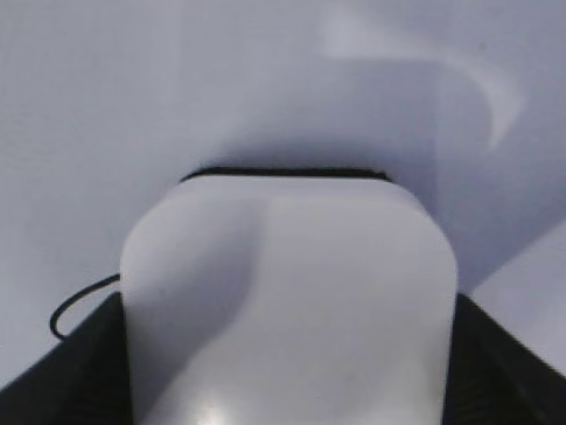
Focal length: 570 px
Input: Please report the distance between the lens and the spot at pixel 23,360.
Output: 17 centimeters.
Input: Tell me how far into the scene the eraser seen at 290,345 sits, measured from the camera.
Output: 11 centimeters.
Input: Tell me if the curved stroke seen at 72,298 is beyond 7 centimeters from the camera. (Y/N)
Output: Y.
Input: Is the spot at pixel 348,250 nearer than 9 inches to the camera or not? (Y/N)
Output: Y.
